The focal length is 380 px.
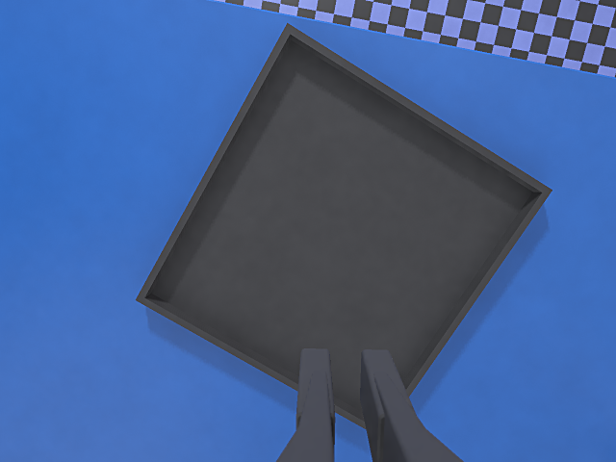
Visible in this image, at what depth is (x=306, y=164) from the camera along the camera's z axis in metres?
0.35

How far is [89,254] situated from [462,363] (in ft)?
1.26

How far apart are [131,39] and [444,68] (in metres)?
0.28

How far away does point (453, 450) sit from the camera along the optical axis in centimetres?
39.7

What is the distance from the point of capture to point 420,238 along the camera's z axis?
1.186 feet

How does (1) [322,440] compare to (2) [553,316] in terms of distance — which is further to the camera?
(2) [553,316]

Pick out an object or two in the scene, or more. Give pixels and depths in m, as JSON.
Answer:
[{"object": "tray", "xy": [338, 226], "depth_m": 0.361}]

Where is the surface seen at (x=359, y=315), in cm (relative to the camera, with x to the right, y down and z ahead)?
(5.0, 8.2, 37.4)

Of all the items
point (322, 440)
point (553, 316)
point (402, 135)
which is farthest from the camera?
point (553, 316)

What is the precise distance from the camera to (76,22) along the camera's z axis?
1.118ft

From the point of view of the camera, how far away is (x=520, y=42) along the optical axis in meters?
0.95

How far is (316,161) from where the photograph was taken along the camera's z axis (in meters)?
0.35

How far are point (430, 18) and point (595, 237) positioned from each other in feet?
2.57

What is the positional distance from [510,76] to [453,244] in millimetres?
158

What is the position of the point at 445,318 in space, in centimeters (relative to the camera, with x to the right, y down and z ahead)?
(13.4, 8.5, 37.3)

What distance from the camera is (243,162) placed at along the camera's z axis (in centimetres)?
35.4

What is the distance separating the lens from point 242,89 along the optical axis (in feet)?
1.14

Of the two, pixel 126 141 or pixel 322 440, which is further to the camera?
pixel 126 141
